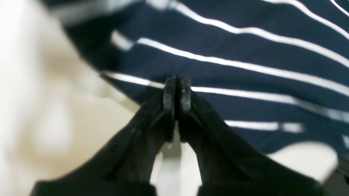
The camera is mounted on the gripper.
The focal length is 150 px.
Operator: Tell me the distance between the camera and pixel x=11, y=171. (in centimeters) Round it.
Robot: About 12cm.
Operator: What distance separates pixel x=108, y=133 from pixel x=57, y=158, in centimeters? Round it.
Robot: Roughly 5cm in a straight line.
Operator: Please report the distance between the lens and pixel x=60, y=131. (in centimeters) Round it.
Robot: The camera is 12cm from pixel x=60, y=131.
Operator: I want to know how far pixel x=44, y=146 is from the camera. (in centimeters) Round it.
Robot: 12cm or so.
Operator: Calculate the distance from pixel x=44, y=146 to pixel x=11, y=171. (in centimeters) Round it.
Robot: Roughly 4cm.
Operator: Find the depth of pixel x=108, y=133. (in centimeters) Round it.
Robot: Approximately 12cm.
